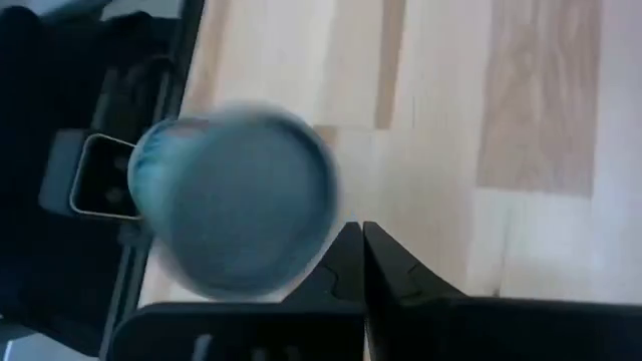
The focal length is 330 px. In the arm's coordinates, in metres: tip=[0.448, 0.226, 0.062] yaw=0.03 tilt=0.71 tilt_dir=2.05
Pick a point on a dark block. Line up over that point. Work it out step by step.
Dark block: at (95, 175)
Going straight down, the gripper lands at: (388, 248)
Offset right in the image ≈ -0.142 m
Offset up in the image ≈ 0.037 m
Image right, in the arm's axes = (cos(yaw), sin(yaw)) = (cos(0.03), sin(0.03)) = (1.000, 0.030)
Image up, in the arm's axes = (-sin(yaw), cos(yaw)) = (-0.030, 1.000)
Move = offset right × image right + offset up × image up = -0.142 × (1.000, 0.030) + 0.037 × (-0.030, 1.000) = (-0.143, 0.033) m
Target = tip + move = (0.448, 0.226) + (-0.143, 0.033) = (0.305, 0.259) m
Distance to move = √((-0.143)² + 0.033²) = 0.147 m
Lined up before moving (within 0.02 m)? 0.147 ≥ 0.02, so no
